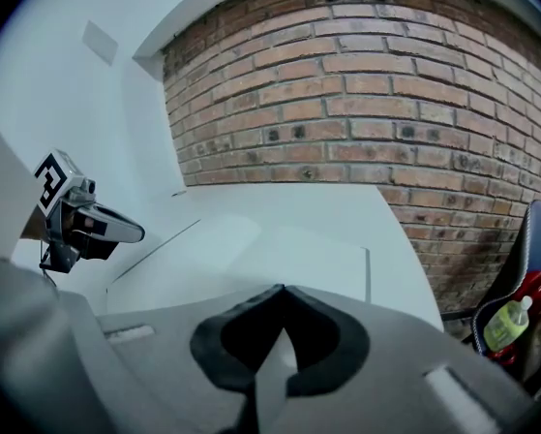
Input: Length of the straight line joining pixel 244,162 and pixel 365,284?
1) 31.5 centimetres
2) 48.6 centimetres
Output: 2
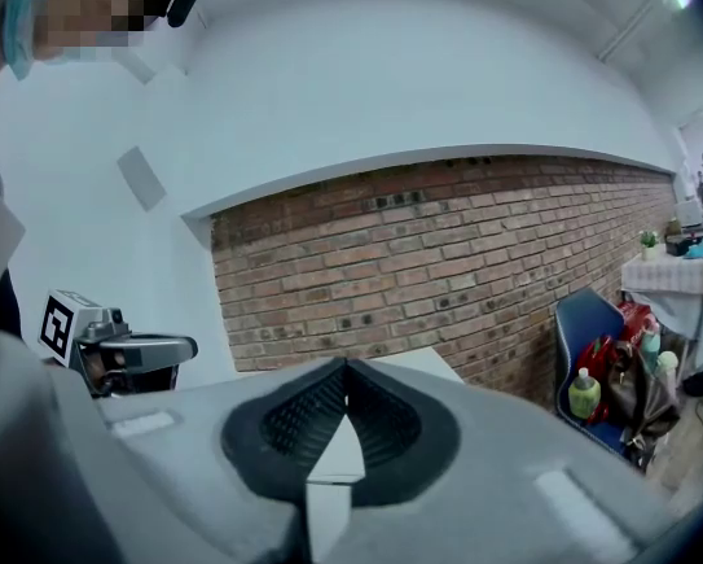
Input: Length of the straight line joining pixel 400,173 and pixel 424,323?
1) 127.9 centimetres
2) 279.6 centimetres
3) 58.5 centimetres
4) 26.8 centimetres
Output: 3
